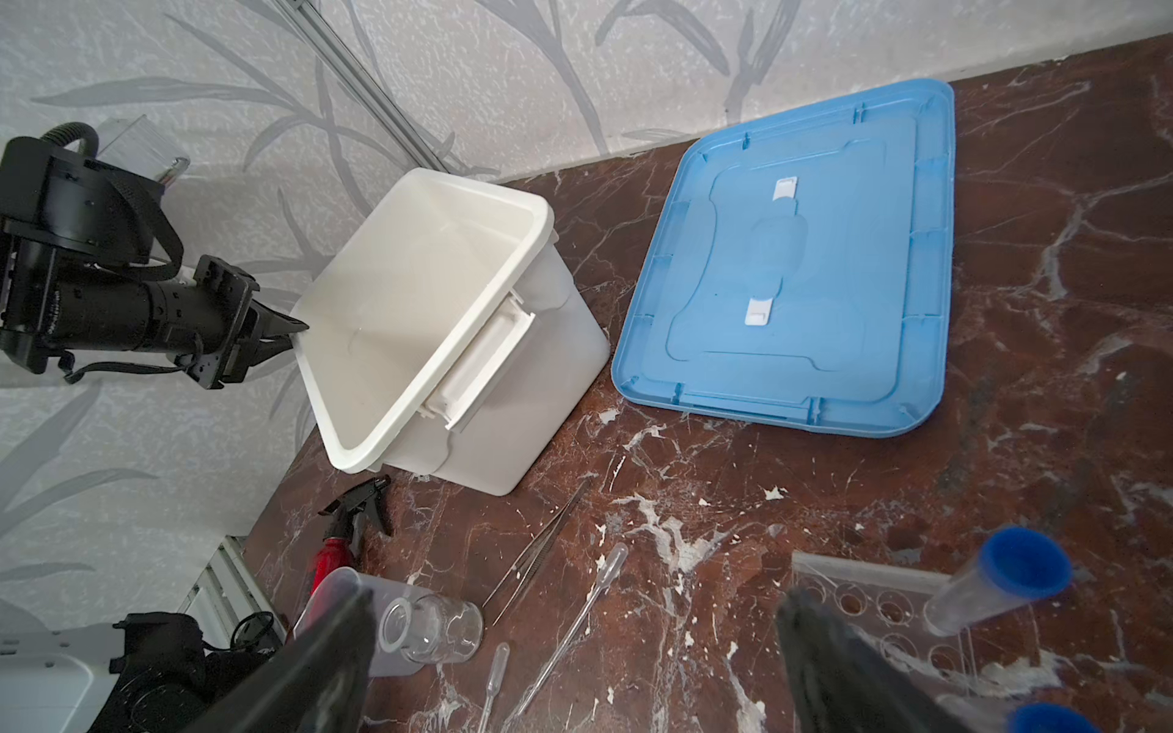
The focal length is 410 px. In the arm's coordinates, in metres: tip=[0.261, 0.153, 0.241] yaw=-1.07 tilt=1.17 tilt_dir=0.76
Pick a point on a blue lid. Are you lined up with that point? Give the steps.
Blue lid: pixel (788, 324)
Where the gripper would land if it went straight down: (758, 658)
Offset right in the image ≈ 0.083 m
Offset up in the image ≈ 0.216 m
Image right, in the arm's axes = (cos(yaw), sin(yaw)) = (cos(-1.07), sin(-1.07)) = (0.480, -0.877)
Image up, in the arm's axes = (-sin(yaw), cos(yaw)) = (0.877, 0.480)
Move = offset right · image right + offset up · image up = 0.083 · (0.480, -0.877) + 0.216 · (0.877, 0.480) = (0.229, 0.031) m
Target = tip + move = (0.261, 0.153) + (0.229, 0.031) = (0.490, 0.184) m
Distance to move = √(0.229² + 0.031²) = 0.231 m
Lined up (within 0.02 m)? 0.231 ≥ 0.02, so no
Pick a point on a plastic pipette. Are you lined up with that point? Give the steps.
Plastic pipette: pixel (503, 647)
Where the gripper would land if it went straight down: (758, 658)
Offset right in the image ≈ -0.200 m
Offset up in the image ≈ 0.015 m
Image right, in the arm's axes = (cos(yaw), sin(yaw)) = (cos(-1.07), sin(-1.07)) = (0.480, -0.877)
Image up, in the arm's axes = (-sin(yaw), cos(yaw)) = (0.877, 0.480)
Move = offset right · image right + offset up · image up = -0.200 · (0.480, -0.877) + 0.015 · (0.877, 0.480) = (-0.083, 0.183) m
Target = tip + move = (0.261, 0.153) + (-0.083, 0.183) = (0.178, 0.336) m
Distance to move = √((-0.083)² + 0.183²) = 0.201 m
Lined up (within 0.02 m)? 0.201 ≥ 0.02, so no
